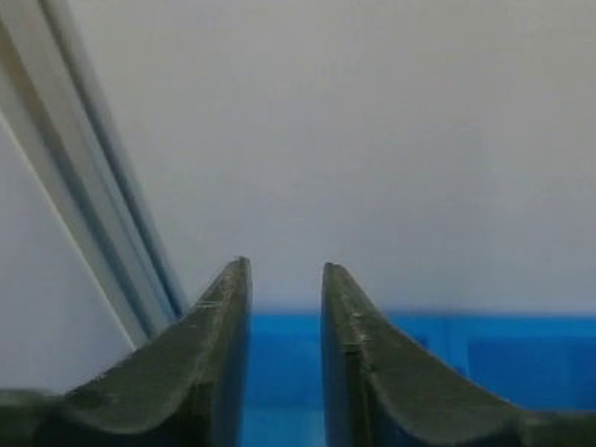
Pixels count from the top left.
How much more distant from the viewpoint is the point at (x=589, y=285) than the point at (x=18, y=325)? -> 3.3 inches
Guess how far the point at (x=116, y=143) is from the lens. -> 11.9 inches
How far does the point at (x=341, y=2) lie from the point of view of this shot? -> 9.4 inches
